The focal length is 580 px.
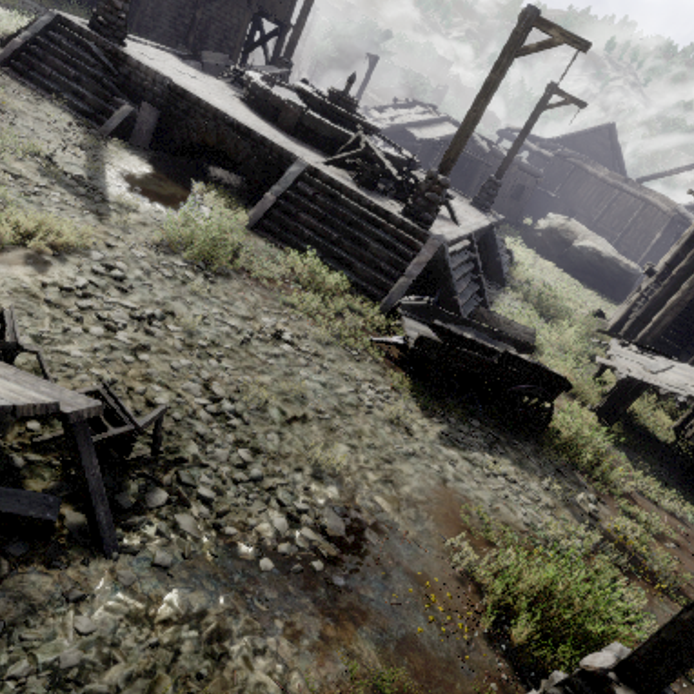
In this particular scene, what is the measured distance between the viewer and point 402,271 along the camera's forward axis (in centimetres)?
1316

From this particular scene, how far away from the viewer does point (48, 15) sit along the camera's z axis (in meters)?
15.3

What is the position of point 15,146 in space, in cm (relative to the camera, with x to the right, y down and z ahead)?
(-618, -370, 1074)

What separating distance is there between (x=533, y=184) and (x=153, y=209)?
29.8 m

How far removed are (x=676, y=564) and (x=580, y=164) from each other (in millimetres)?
39571

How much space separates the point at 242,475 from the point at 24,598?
2479mm

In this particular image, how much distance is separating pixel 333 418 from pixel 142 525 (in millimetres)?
3500

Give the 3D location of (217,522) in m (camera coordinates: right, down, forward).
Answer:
(-1.22, 1.65, 5.29)

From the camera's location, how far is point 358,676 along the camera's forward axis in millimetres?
4665

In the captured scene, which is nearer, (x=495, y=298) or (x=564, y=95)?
(x=495, y=298)

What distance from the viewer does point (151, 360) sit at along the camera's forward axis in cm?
707

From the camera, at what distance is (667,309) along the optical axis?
54.5 feet

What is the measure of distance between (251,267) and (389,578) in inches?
272

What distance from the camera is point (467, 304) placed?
1562cm

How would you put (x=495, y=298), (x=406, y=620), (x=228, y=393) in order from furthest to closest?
(x=495, y=298), (x=228, y=393), (x=406, y=620)

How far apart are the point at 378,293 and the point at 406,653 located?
8.61 m

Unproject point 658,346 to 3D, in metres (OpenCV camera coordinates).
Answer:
(10.87, 0.05, 21.12)

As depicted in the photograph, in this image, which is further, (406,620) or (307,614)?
(406,620)

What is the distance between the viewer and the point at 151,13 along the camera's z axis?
29018 millimetres

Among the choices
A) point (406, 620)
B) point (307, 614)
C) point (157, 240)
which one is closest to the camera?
point (307, 614)

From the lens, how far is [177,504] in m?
5.30

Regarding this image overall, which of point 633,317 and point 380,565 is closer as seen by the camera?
point 380,565

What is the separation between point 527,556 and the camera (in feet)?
24.2
